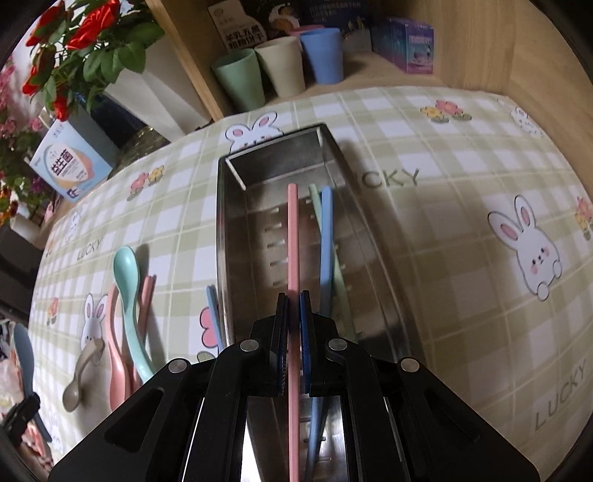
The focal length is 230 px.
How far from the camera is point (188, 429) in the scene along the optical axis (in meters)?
0.049

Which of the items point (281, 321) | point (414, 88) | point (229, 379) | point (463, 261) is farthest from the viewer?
point (414, 88)

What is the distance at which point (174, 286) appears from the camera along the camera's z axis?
18.2 cm

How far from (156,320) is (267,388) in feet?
0.516

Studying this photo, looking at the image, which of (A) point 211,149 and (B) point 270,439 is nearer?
(B) point 270,439

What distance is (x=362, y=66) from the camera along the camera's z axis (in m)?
0.354

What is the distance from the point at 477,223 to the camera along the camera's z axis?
140mm

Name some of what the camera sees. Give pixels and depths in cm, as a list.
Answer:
- green chopstick (315,196): 18.2 cm
- steel tray (371,240): 11.7 cm
- pink chopstick (292,230): 14.0 cm
- blue chopstick (325,237): 15.3 cm

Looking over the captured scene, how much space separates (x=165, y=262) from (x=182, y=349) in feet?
0.287

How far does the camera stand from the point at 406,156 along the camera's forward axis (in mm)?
187

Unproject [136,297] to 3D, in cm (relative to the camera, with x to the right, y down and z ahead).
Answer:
(-14.7, 4.8, 17.7)

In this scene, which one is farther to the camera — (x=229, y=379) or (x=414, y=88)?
(x=414, y=88)

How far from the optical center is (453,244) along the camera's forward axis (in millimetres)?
140

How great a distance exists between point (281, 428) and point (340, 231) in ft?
0.474

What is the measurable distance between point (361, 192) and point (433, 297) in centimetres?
8.3

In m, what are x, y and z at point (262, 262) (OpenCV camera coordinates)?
(-0.022, 0.012, 0.171)

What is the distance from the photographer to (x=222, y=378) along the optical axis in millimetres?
60

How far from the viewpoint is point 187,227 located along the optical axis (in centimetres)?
21.1
